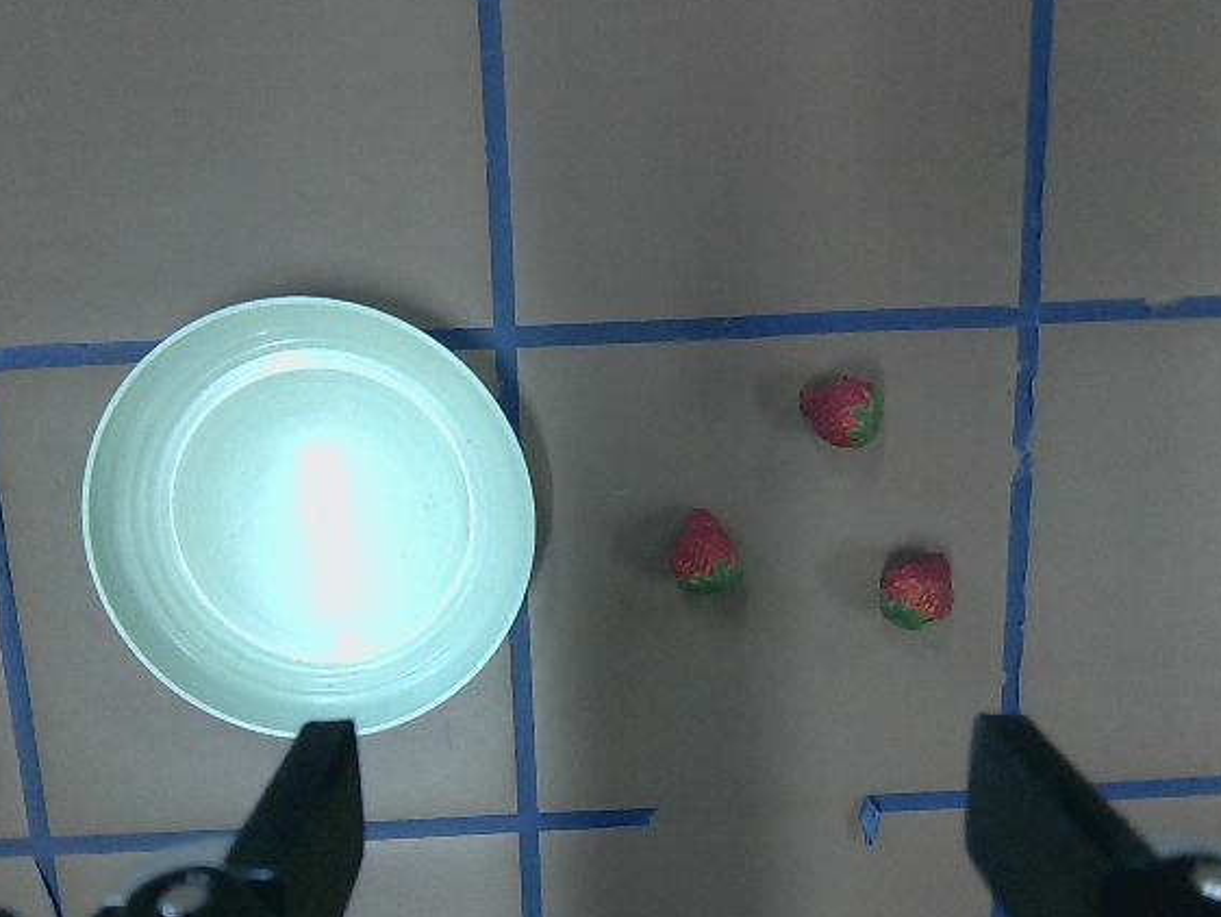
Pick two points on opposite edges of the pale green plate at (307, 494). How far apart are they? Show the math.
Actual size ≈ 19.4 cm
Edge pixels: (83, 516), (533, 516)
Size in the image = 533 − 83 = 450 px
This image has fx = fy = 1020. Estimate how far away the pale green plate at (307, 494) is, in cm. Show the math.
Distance = focal length × actual size ÷ size in the image = 1020 × 19.4 ÷ 450 = 44.0 cm
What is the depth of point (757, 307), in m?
0.455
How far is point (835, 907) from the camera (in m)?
0.516
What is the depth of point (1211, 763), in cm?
50.8
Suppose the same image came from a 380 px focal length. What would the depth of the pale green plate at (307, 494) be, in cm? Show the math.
Distance = focal length × actual size ÷ size in the image = 380 × 19.4 ÷ 450 = 16.4 cm
